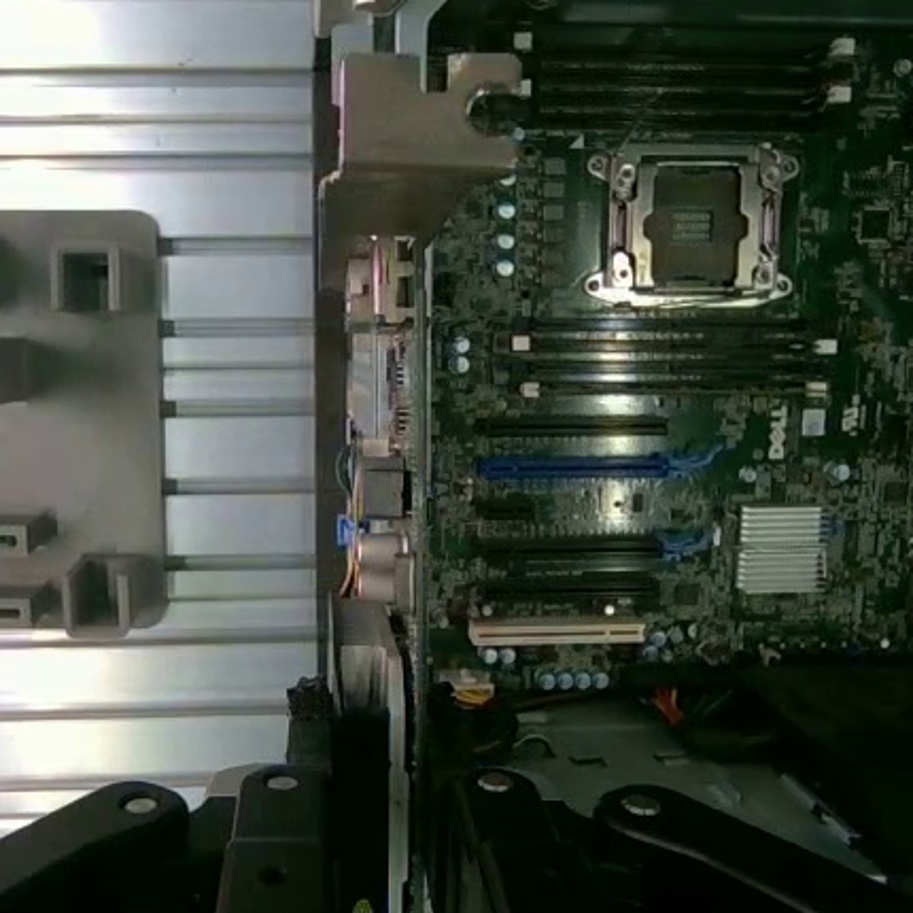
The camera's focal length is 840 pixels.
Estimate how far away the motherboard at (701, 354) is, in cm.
40.9
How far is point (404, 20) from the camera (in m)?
0.255
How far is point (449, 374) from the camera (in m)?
0.404
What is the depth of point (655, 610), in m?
0.424
